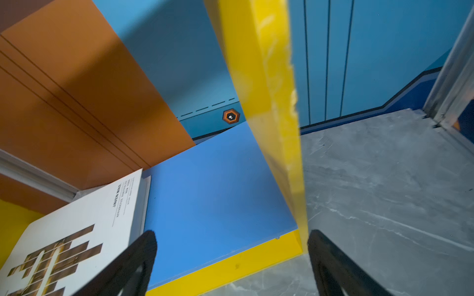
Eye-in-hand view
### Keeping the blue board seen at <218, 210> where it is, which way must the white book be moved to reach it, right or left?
right

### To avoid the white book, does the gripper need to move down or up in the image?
up

